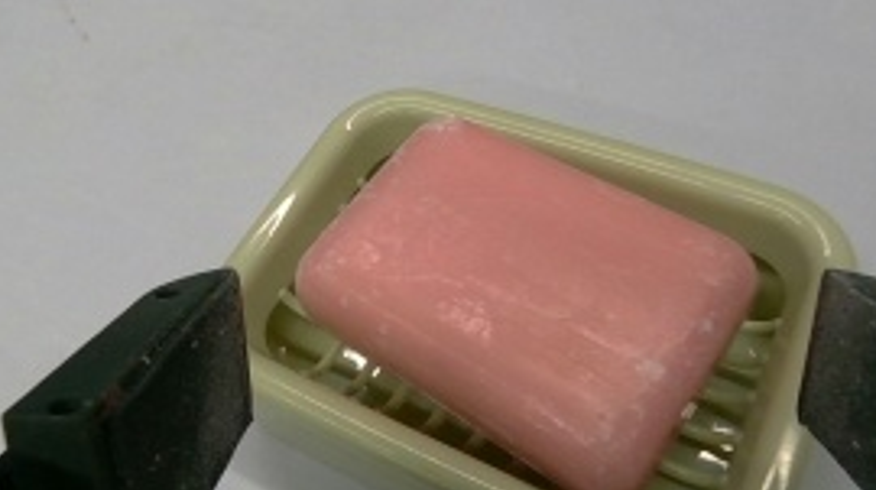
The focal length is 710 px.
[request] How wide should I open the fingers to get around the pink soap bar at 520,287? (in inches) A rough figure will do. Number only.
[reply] 2
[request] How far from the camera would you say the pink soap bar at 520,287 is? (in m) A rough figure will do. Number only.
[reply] 0.13
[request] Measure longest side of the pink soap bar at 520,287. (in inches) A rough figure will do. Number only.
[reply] 3
